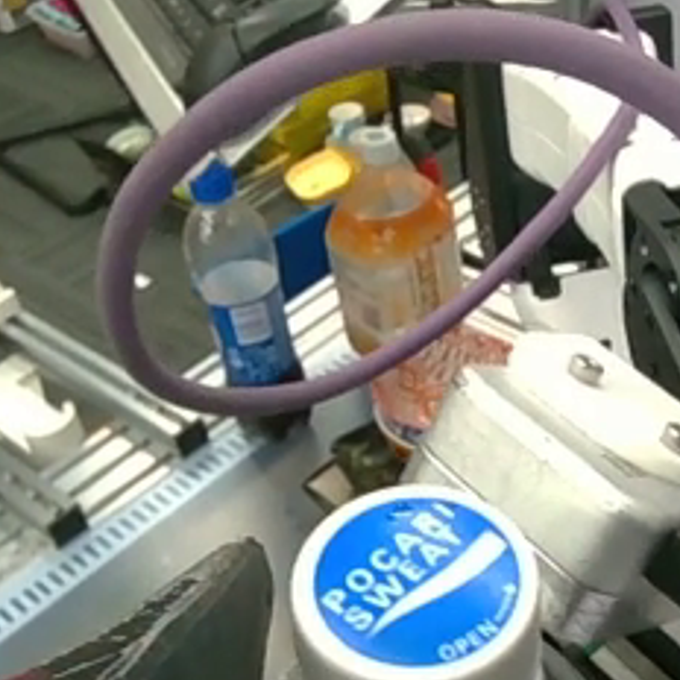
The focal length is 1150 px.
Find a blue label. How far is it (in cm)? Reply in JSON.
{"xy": [417, 575], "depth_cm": 13.5}
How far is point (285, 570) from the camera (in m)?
0.828
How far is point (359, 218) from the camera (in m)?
0.897
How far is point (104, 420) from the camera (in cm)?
97.0
